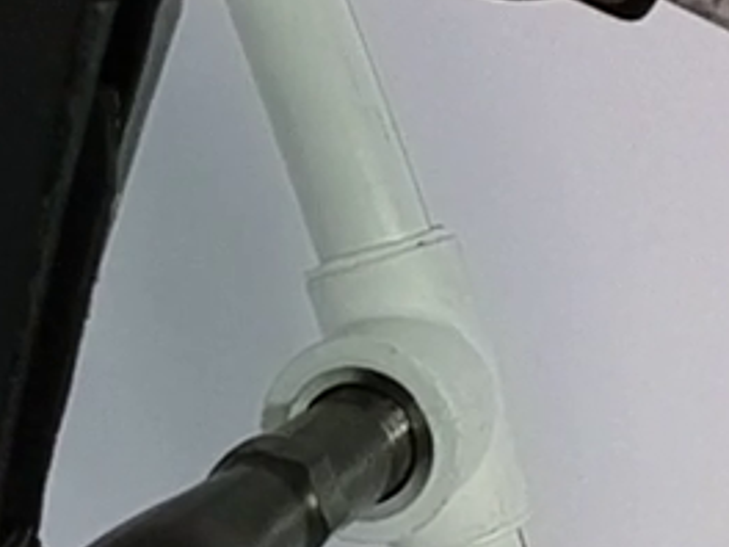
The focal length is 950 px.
In the comparison between pixel (222, 161) and pixel (647, 512), the closer to the camera is pixel (647, 512).
In the comparison between pixel (117, 517) and pixel (655, 424), the closer to the camera is pixel (655, 424).
The 3D distance between pixel (100, 493) and pixel (117, 517) comes to 0.8 inches.
The actual distance between pixel (178, 164) and pixel (222, 161) is close to 1.2 inches.
From where the picture was taken, pixel (100, 493) is about 22.7 inches away.
